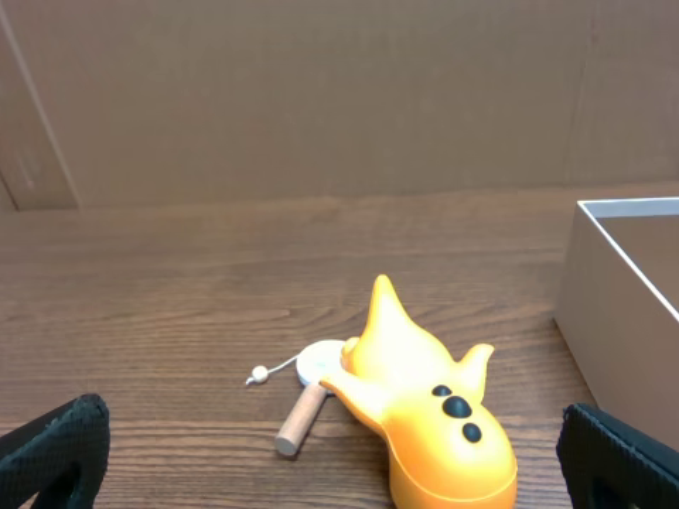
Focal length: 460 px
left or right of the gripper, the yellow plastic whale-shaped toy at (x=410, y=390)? right
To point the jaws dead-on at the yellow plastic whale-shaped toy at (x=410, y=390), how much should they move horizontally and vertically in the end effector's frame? 0.039 m to the right, 0.098 m down
